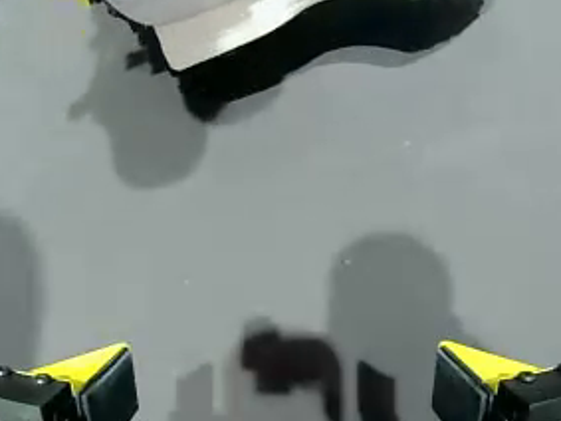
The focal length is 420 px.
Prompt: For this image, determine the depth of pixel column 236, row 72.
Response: 296 millimeters.

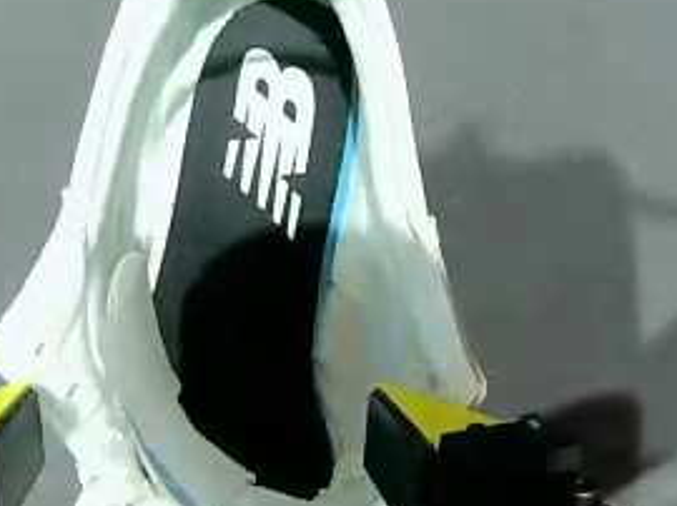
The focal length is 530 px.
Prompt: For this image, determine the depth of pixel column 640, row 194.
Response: 237 millimeters.

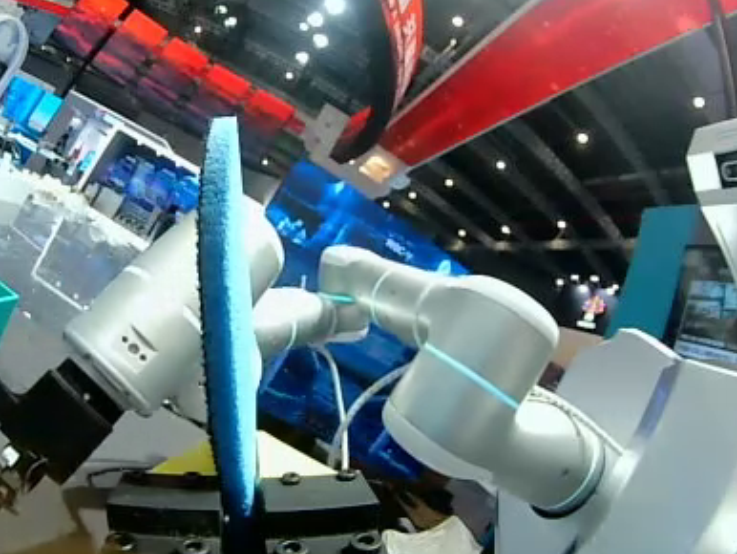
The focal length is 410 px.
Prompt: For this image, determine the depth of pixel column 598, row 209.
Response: 6381 millimeters.

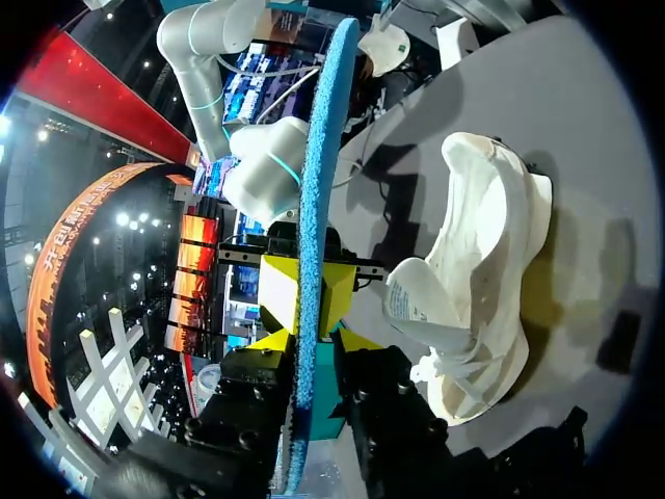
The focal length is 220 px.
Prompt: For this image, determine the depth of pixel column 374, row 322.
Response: 432 millimeters.

